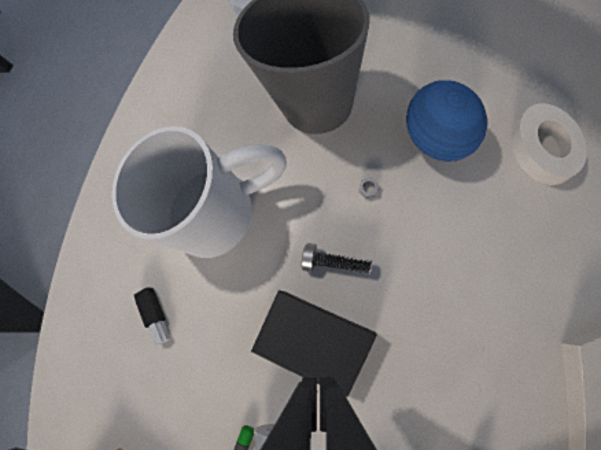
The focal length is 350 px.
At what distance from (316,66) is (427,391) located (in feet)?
0.697

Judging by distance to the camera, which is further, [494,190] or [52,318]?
[52,318]

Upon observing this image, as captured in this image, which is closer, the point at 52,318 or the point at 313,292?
the point at 313,292

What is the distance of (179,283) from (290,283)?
86mm

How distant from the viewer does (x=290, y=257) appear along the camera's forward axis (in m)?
0.245

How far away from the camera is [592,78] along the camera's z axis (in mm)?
238

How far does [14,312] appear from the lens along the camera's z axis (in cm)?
91.2

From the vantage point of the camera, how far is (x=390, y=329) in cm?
22.3

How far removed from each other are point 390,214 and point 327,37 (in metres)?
0.135

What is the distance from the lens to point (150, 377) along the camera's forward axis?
0.789 feet

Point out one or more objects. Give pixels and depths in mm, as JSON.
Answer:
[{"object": "plug", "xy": [152, 314], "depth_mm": 239}, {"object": "mug", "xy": [177, 184], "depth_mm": 259}, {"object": "bolt", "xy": [331, 261], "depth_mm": 227}, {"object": "box", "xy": [313, 340], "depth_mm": 207}, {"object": "nut", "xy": [368, 194], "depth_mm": 239}, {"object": "ball", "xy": [446, 121], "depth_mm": 195}]

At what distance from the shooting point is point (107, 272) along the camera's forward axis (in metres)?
0.266

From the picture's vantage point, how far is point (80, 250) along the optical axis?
10.86 inches

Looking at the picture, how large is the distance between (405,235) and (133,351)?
0.741ft

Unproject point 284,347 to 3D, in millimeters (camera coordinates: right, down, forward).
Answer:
(-10, 75, 208)

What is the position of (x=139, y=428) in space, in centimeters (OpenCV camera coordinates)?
(-13.3, 16.3, 23.2)

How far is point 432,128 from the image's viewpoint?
7.94 inches
